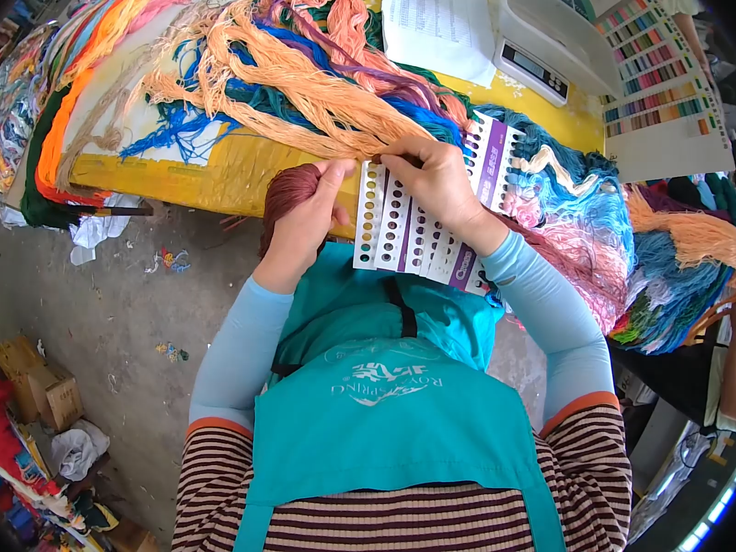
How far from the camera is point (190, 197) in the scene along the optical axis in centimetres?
32.7

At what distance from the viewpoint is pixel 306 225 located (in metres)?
0.271

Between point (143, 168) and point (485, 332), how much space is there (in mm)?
660

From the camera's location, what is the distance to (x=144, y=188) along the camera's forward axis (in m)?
0.314

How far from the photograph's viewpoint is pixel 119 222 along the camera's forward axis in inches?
33.22

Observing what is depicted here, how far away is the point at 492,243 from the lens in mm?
280

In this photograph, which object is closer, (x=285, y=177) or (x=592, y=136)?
(x=285, y=177)

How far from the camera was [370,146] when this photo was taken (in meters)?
0.332

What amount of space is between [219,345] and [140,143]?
1.144 feet

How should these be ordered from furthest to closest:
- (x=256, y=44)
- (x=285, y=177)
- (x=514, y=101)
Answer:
(x=514, y=101), (x=256, y=44), (x=285, y=177)

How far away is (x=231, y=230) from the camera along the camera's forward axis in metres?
0.979

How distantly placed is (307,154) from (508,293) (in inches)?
12.14

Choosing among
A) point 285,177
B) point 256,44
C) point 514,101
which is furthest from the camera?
point 514,101

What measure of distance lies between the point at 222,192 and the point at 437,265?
0.300 m

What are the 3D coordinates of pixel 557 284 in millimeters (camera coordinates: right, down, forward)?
(214, 10, 267)

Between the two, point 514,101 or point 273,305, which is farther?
point 514,101

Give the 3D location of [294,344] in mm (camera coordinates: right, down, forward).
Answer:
(-123, 116, 458)

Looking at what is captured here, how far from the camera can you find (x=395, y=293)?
21.38 inches

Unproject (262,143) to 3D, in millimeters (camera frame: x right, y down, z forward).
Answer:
(-140, -177, 331)

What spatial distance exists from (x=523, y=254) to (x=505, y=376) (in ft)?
3.612

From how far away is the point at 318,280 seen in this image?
1.658ft

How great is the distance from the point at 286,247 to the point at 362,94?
21.4 cm

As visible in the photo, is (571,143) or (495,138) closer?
(495,138)
